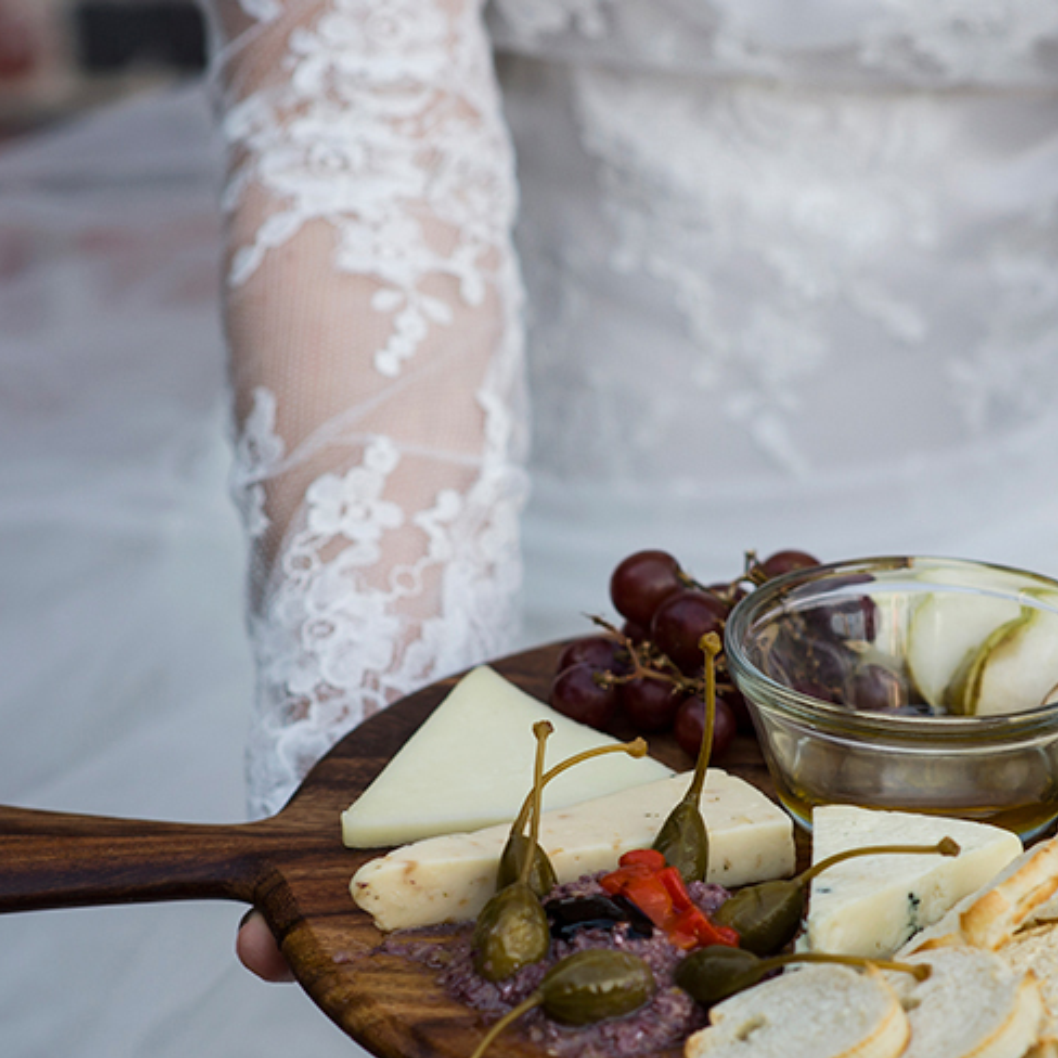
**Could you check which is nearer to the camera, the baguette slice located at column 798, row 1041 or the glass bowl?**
the baguette slice

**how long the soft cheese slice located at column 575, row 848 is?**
11.3 cm

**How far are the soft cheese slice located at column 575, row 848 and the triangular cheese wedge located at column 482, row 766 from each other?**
5.1 cm

